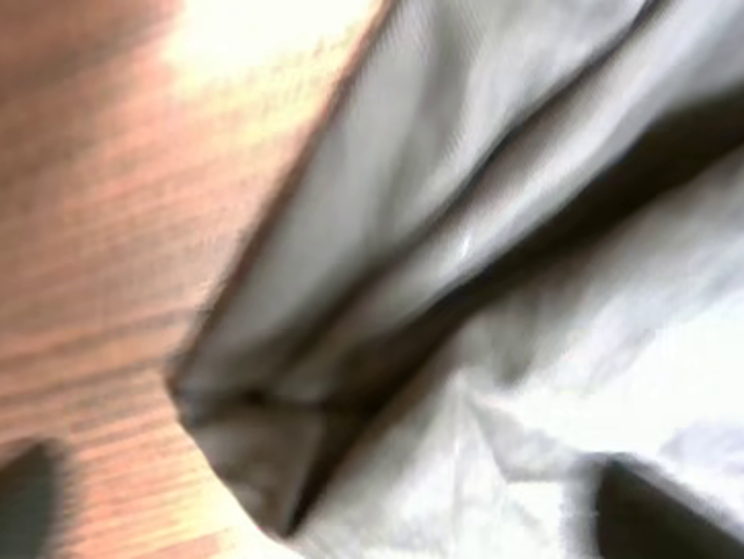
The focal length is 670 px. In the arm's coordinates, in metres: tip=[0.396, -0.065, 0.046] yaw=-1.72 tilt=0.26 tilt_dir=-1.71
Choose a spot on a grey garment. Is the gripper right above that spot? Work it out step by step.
Grey garment: at (621, 241)
Spot straight below the gripper: (258, 286)
Offset right in the picture ≈ 0.088 m
Offset up in the picture ≈ 0.002 m
Picture right, in the arm's axes = (cos(yaw), sin(yaw)) = (cos(-1.72), sin(-1.72)) = (-0.149, -0.989)
Picture up, in the arm's axes = (-sin(yaw), cos(yaw)) = (0.989, -0.149)
Move = offset right × picture right + offset up × picture up = 0.088 × (-0.149, -0.989) + 0.002 × (0.989, -0.149) = (-0.011, -0.087) m
Target = tip + move = (0.396, -0.065) + (-0.011, -0.087) = (0.385, -0.152) m
Distance to move = √((-0.011)² + (-0.087)²) = 0.088 m
Lined up (within 0.02 m)? 0.088 ≥ 0.02, so no
